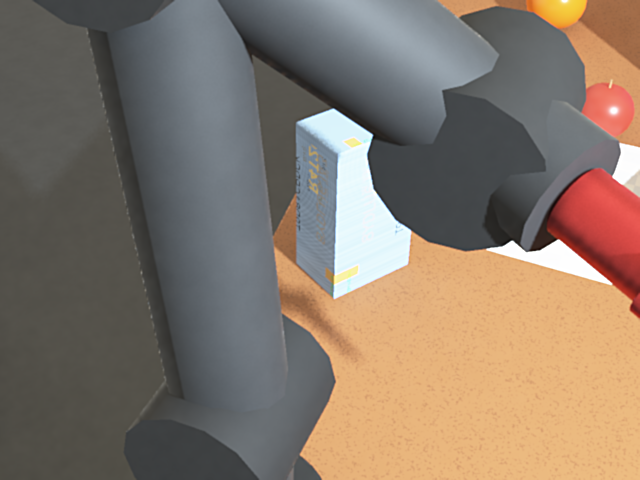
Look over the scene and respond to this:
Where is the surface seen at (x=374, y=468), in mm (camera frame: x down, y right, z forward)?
(184, 44, 764)

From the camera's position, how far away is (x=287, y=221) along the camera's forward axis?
1.017 metres

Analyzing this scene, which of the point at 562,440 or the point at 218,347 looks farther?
the point at 562,440

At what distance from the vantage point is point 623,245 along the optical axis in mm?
480

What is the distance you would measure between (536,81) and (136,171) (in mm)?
218

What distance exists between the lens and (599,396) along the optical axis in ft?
2.716

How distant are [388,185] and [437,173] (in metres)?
0.032

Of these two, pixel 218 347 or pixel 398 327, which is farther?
pixel 398 327

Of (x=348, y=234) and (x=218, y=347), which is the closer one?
(x=218, y=347)

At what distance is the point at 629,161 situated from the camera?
1.116 m

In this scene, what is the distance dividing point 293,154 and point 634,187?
1.445 m

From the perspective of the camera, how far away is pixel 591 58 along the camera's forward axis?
4.320 ft

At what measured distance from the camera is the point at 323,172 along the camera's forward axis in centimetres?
84.9

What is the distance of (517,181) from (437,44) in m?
0.083

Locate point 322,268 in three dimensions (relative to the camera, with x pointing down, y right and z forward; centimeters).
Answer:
(2.8, 0.2, 91.8)

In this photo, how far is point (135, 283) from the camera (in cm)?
204.6

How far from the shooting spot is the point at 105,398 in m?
1.789

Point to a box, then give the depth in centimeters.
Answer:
[341, 208], 85.7 centimeters
